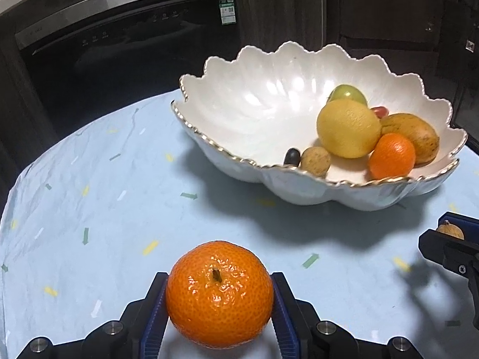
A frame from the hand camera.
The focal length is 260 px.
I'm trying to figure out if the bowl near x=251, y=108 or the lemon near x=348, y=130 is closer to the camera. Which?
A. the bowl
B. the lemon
B.
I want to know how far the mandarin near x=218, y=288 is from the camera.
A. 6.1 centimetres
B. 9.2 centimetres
B.
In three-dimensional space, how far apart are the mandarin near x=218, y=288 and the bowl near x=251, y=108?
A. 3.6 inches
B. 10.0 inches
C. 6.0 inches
B.
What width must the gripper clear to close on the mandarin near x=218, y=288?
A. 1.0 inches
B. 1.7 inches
B.
